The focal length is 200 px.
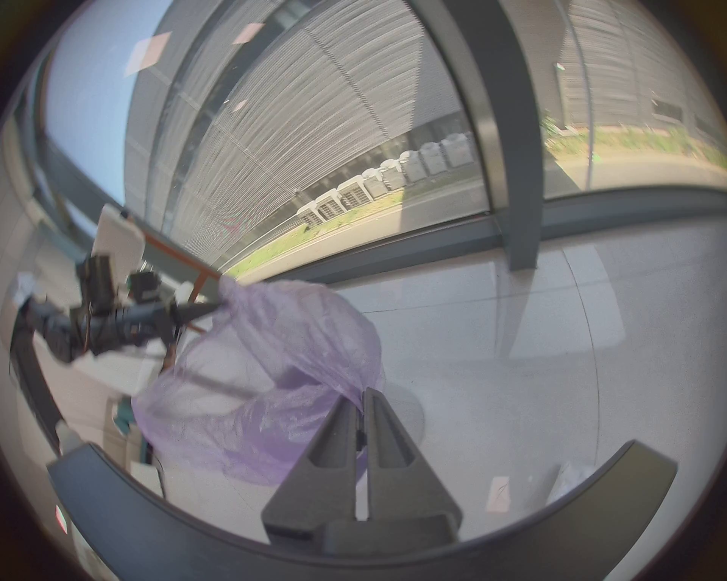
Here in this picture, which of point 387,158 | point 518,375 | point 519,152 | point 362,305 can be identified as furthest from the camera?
point 362,305

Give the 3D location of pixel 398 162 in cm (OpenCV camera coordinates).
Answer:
(8.2, -29.9, 40.6)

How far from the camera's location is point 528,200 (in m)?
0.235

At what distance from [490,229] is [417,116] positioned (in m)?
0.306

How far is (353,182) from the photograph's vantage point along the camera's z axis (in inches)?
18.72

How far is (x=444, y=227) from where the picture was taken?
50.9cm

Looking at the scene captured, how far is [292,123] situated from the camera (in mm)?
349

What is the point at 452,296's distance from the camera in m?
0.459

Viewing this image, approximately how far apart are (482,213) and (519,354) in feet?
1.172

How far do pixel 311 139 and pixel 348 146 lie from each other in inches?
3.55

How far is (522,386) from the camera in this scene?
280 mm

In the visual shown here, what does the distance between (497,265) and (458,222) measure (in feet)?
0.508

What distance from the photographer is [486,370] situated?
0.339m

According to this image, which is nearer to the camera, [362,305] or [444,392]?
[444,392]

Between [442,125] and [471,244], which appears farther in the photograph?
[471,244]

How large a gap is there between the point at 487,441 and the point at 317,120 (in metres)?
0.734

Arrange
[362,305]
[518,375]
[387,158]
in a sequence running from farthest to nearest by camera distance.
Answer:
[362,305]
[387,158]
[518,375]

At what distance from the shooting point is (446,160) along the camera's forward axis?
14.59 inches

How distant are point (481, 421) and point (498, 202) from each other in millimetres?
436

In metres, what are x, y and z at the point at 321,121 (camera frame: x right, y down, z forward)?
(-0.091, -0.372, 0.344)

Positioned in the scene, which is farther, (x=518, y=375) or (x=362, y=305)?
(x=362, y=305)

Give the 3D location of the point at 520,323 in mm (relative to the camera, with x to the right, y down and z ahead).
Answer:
(326, 68, 335)

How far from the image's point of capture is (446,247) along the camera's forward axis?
0.483 metres
